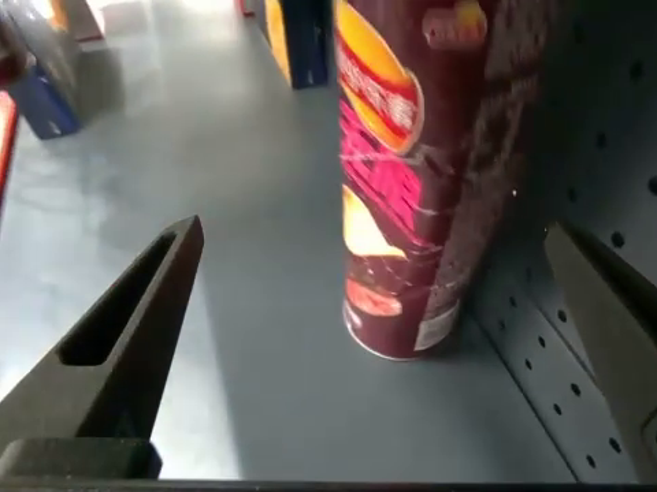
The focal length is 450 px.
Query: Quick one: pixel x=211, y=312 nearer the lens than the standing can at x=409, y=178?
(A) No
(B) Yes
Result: (A) No
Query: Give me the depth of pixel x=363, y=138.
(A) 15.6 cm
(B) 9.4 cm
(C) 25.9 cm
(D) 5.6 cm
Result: (A) 15.6 cm
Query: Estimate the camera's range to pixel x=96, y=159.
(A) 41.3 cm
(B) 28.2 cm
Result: (A) 41.3 cm
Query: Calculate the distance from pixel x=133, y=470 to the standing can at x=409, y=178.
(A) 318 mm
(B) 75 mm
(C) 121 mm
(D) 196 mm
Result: (C) 121 mm
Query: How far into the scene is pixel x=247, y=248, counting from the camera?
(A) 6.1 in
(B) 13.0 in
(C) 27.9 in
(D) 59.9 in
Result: (B) 13.0 in
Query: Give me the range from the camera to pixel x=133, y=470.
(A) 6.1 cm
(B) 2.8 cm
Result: (A) 6.1 cm
